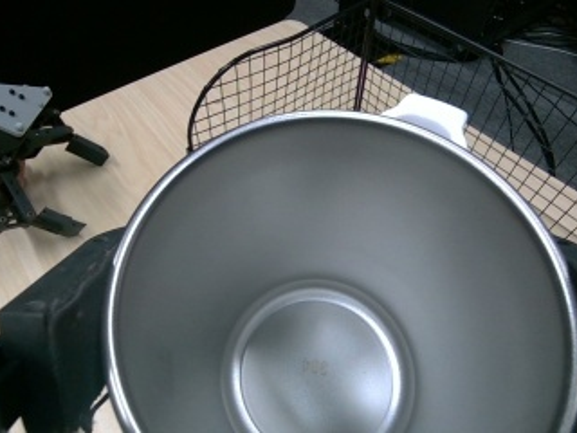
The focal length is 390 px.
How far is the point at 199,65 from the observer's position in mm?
554

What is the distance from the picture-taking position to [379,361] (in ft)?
0.313

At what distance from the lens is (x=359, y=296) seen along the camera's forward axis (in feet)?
0.327

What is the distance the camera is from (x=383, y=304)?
97mm

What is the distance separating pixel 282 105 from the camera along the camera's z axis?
0.498m

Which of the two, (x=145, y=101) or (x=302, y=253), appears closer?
(x=302, y=253)

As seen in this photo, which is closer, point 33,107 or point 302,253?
point 302,253

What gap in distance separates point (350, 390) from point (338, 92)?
1.529 feet

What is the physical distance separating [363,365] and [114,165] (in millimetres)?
419

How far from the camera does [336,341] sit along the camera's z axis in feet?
0.320

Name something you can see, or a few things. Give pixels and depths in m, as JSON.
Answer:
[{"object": "shiny metal cup", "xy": [343, 287], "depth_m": 0.101}]

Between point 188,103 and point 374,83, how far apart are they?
0.245 m

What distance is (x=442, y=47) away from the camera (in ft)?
5.407

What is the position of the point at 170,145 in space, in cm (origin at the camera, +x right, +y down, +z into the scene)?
(-13.9, -8.4, 45.9)

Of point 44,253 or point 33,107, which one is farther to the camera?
point 44,253

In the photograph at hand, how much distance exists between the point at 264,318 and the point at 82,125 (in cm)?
47.7

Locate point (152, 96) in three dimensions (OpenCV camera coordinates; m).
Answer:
(-0.179, -0.158, 0.514)

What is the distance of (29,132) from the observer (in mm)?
372
